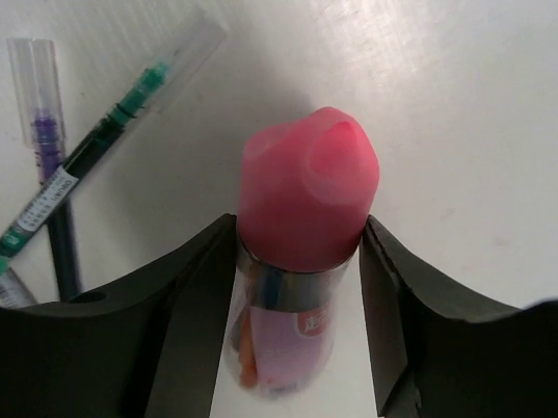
Of the pink cap and the green pen at 198,36, the one nearer the lens is the pink cap.
For the pink cap, the width is four centimetres.
The green pen at 198,36 and the pink cap at 310,170 are eight centimetres apart.
